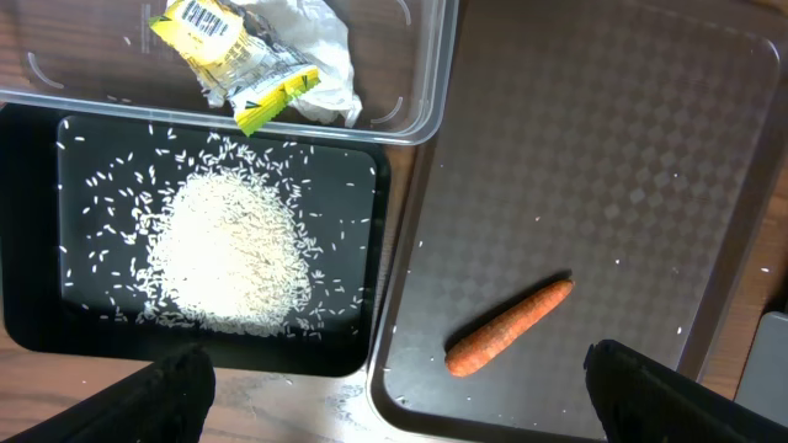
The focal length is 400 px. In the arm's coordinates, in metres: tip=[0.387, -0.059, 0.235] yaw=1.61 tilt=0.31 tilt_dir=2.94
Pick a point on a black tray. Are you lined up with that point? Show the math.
Black tray: pixel (597, 177)
Going straight down, the gripper lands at: (373, 218)
Error right in the picture ≈ 0.190 m
Error up in the picture ≈ 0.036 m
Picture right, in the arm's axes = (cos(yaw), sin(yaw)) = (cos(1.61), sin(1.61)) = (-0.039, 0.999)
Picture up, in the arm's axes = (-sin(yaw), cos(yaw)) = (-0.999, -0.039)
Move = error right × picture right + error up × picture up = 0.190 × (-0.039, 0.999) + 0.036 × (-0.999, -0.039) = (-0.043, 0.188) m
New position = tip + move = (0.387, -0.059) + (-0.043, 0.188) = (0.344, 0.129) m
Distance to move = √((-0.043)² + 0.188²) = 0.193 m
Lined up (within 0.02 m)? 0.193 ≥ 0.02, so no
